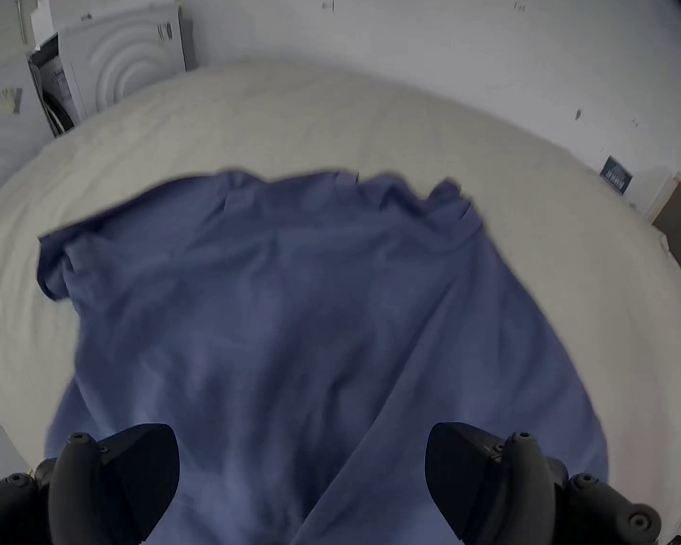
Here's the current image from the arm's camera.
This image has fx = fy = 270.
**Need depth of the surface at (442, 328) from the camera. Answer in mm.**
about 182 mm

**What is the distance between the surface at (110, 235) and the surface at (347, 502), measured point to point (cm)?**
about 28.6 cm

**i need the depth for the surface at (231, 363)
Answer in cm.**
about 14.8 cm

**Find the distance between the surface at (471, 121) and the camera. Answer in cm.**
about 56.9 cm

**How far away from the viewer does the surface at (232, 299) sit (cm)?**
about 17.4 cm

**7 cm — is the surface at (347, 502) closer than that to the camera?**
nope

